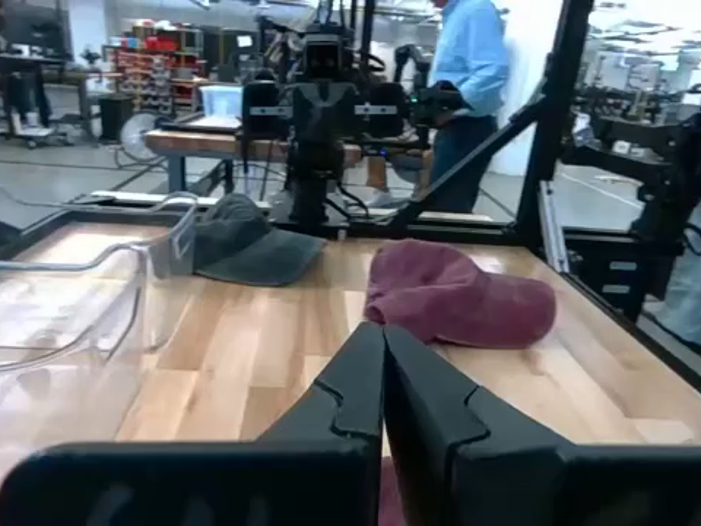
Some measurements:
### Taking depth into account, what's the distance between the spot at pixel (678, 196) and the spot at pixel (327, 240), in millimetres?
about 602 mm

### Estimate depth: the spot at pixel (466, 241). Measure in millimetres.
about 804 mm

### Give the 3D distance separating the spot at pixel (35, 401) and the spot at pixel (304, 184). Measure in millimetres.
about 482 mm

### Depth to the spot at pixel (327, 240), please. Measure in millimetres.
about 724 mm

